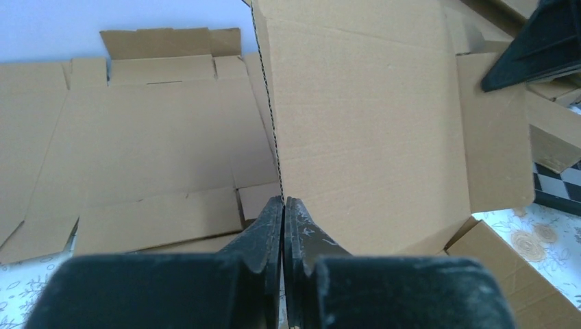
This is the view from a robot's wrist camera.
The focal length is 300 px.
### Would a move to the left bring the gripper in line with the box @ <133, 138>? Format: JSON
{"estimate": true}

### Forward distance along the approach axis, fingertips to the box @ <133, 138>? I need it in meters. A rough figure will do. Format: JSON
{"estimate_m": 0.22}

